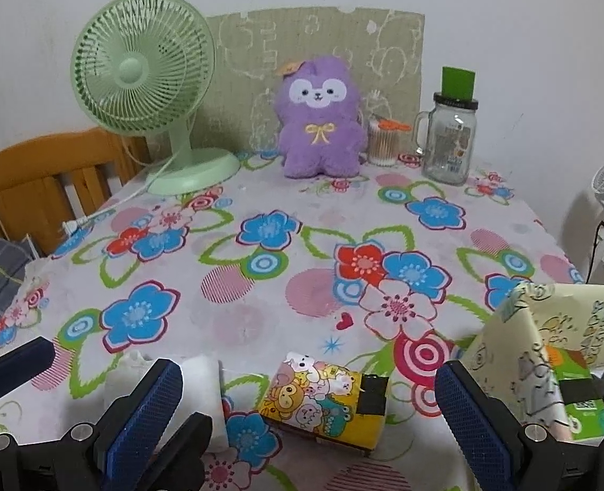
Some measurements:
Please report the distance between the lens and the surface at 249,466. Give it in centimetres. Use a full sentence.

The surface at 249,466 sits 16.7 cm from the camera.

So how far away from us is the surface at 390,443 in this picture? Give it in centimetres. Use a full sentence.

Looking through the camera, the surface at 390,443 is about 17.7 cm away.

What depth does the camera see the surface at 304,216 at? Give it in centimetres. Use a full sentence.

The depth at the surface at 304,216 is 41.2 cm.

